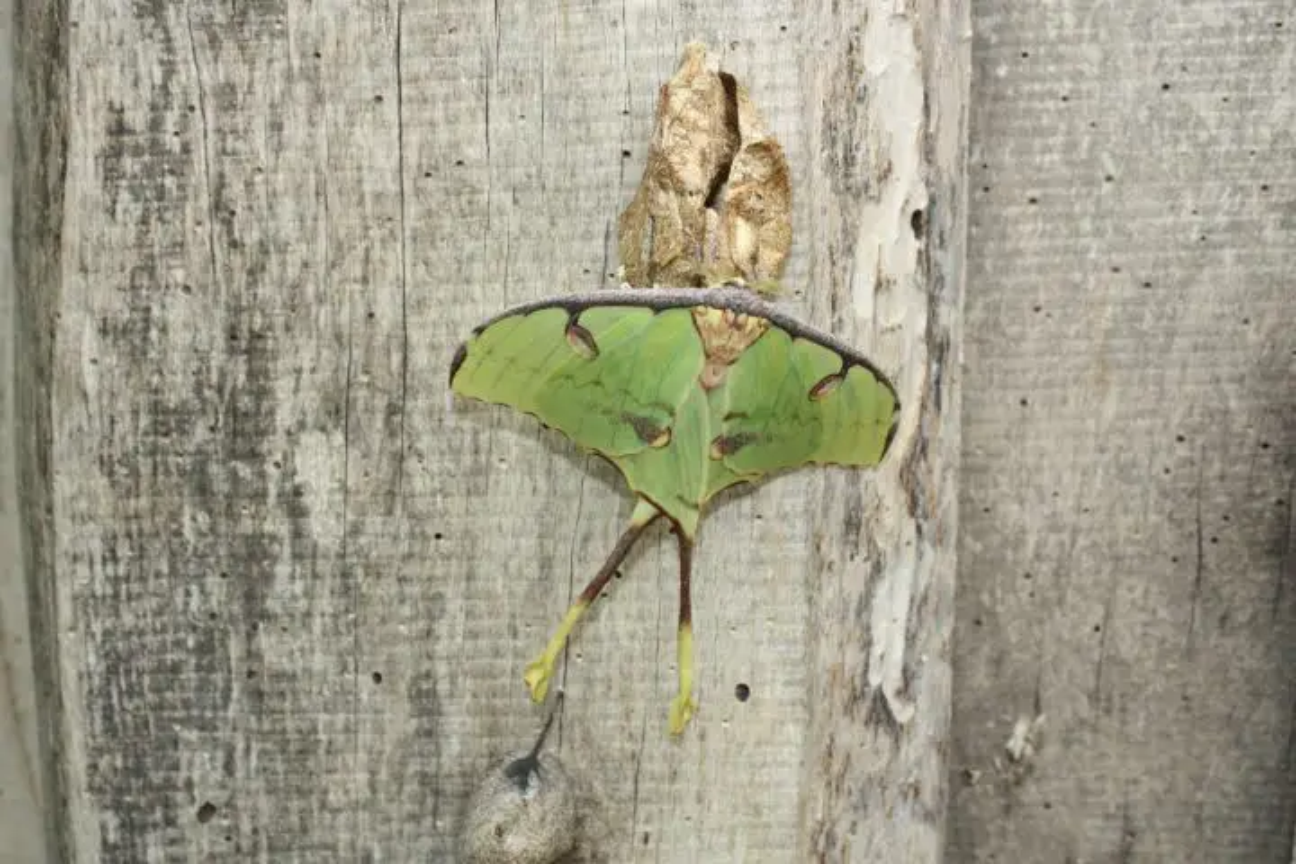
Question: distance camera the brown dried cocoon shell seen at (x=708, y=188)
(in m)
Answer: Maybe 0.370 metres.

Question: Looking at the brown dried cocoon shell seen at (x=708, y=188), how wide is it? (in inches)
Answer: roughly 1.5 inches

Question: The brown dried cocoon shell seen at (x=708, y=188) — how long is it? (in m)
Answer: Looks like 0.062 metres.

